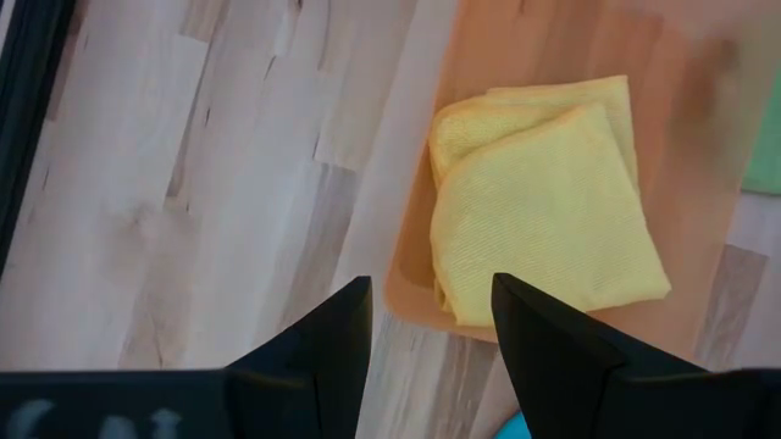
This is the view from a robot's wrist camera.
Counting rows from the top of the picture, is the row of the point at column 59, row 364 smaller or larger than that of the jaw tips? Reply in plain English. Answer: The row number is larger for the point at column 59, row 364.
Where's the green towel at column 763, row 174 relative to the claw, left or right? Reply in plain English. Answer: Looks like right.
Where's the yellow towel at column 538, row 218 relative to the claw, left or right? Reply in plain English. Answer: Looks like right.
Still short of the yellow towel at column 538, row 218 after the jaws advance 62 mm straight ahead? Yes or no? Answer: yes
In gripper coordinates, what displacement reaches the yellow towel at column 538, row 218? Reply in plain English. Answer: It's 79 mm to the right, 26 mm down and 135 mm forward in the gripper's frame.
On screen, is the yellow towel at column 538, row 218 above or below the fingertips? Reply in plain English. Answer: The yellow towel at column 538, row 218 appears above the fingertips in the image.
